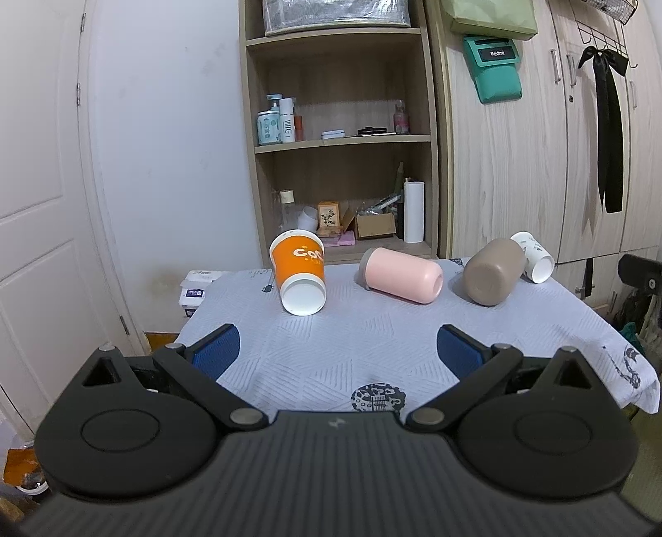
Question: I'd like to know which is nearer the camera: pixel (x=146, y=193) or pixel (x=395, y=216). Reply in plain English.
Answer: Between pixel (x=395, y=216) and pixel (x=146, y=193), the nearer to the camera turns out to be pixel (x=395, y=216).

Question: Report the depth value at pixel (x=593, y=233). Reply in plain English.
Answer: The depth of pixel (x=593, y=233) is 28 inches.

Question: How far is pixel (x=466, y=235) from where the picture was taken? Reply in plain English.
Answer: Pixel (x=466, y=235) sits 29 inches from the camera.

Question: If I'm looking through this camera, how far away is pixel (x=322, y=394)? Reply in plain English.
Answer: The camera sees pixel (x=322, y=394) at a depth of 10 inches.

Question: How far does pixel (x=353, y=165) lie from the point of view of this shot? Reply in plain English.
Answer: Pixel (x=353, y=165) sits 39 inches from the camera.

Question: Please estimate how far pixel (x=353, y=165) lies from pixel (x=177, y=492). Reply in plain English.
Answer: As the crow flies, pixel (x=353, y=165) to pixel (x=177, y=492) is 40 inches.

